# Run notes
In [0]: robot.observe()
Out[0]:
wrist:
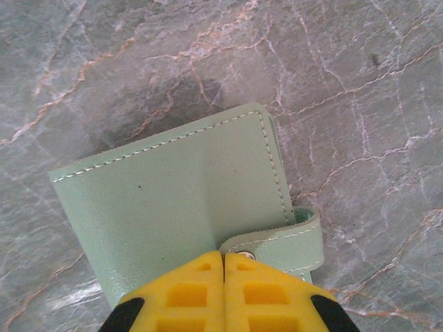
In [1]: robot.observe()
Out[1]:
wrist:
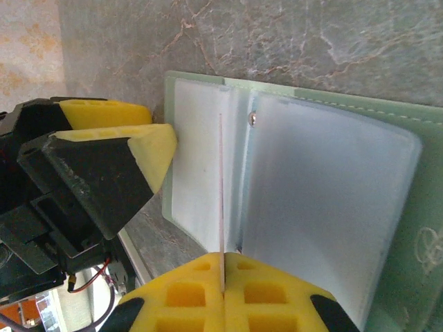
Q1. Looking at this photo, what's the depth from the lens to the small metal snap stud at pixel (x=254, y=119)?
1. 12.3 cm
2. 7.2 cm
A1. 1. 12.3 cm

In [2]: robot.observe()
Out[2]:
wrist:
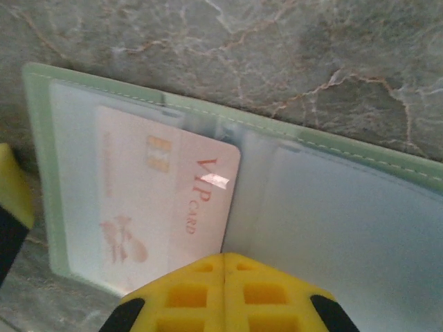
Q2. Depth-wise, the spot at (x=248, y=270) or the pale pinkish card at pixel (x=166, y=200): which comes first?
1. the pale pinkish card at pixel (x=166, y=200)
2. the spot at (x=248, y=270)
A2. 2. the spot at (x=248, y=270)

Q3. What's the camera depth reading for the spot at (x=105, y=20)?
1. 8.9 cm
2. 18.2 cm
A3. 1. 8.9 cm

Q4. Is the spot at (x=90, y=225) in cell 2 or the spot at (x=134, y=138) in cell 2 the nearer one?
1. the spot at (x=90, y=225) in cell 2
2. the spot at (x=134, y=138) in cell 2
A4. 2. the spot at (x=134, y=138) in cell 2

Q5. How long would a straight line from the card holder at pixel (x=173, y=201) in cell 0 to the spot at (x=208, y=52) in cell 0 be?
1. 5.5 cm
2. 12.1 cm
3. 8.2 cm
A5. 1. 5.5 cm

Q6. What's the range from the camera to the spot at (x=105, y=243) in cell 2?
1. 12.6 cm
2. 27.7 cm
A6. 1. 12.6 cm

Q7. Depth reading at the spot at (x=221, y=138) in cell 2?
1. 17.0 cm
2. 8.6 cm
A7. 2. 8.6 cm

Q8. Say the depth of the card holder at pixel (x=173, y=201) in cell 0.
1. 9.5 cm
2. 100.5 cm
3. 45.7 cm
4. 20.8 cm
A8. 1. 9.5 cm

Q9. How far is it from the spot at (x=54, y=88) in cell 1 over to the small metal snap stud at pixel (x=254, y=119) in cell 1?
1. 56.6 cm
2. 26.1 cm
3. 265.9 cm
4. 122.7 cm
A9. 1. 56.6 cm

